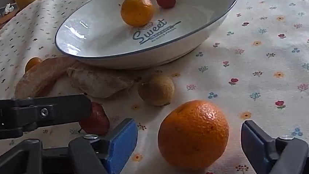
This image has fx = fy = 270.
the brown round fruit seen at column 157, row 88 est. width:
1.1 in
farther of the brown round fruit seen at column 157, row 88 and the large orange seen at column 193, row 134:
The brown round fruit
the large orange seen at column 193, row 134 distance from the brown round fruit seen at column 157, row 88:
3.0 in
